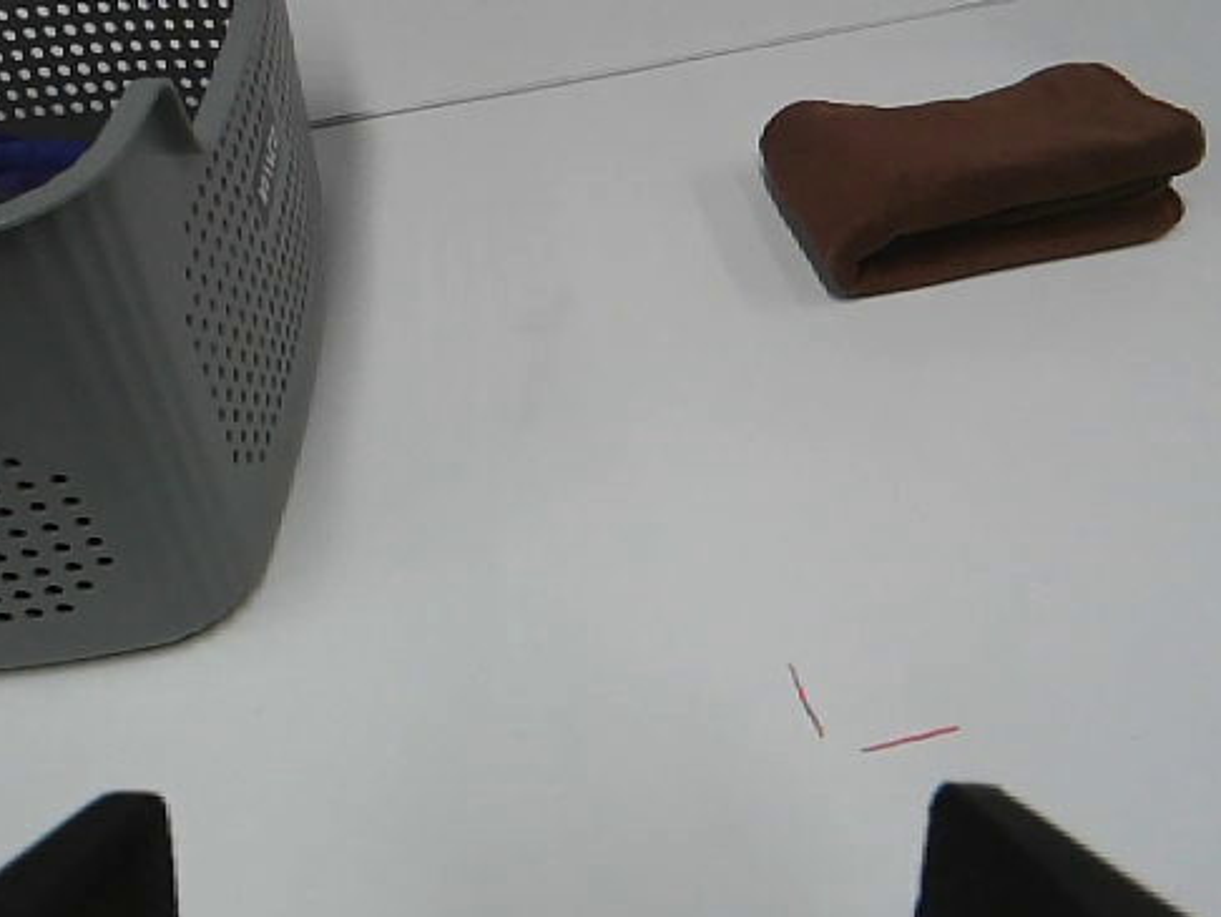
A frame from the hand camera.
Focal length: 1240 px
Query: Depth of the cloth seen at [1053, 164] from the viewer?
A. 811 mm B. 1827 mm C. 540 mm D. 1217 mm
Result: C.
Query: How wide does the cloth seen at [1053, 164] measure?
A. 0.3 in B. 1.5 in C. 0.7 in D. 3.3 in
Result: D.
